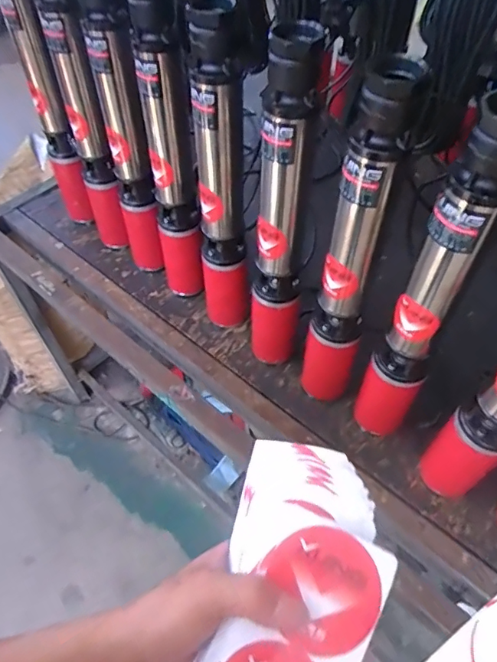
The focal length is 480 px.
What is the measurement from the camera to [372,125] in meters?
0.444

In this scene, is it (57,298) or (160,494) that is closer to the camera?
(57,298)

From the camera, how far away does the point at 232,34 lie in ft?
1.707

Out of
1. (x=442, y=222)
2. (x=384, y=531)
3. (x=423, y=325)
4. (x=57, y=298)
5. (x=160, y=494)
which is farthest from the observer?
(x=160, y=494)

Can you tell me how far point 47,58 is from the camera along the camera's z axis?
2.574 ft

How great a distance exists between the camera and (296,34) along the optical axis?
47.9 cm

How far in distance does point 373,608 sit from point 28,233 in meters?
1.011

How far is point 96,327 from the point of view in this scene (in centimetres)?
92.9

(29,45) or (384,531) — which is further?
(29,45)

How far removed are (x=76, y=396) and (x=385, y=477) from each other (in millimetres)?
1232

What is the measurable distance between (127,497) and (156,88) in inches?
48.38

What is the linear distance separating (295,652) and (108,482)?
1.362 m

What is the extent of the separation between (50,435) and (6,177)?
83.2cm

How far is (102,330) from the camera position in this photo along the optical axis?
0.924m

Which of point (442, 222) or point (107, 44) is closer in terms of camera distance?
point (442, 222)

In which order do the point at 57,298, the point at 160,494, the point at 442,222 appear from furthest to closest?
the point at 160,494 → the point at 57,298 → the point at 442,222

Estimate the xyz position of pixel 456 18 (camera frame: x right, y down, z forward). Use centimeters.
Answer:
(22.8, -34.3, 52.9)

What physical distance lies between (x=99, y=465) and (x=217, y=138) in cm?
125.0

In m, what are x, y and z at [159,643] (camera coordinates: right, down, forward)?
(-0.053, 0.185, 0.290)

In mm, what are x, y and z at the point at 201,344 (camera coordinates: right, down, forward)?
(-87, 25, 888)

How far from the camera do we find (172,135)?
27.80 inches

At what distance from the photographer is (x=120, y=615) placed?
0.307 m

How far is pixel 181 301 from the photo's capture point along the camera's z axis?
0.945 meters
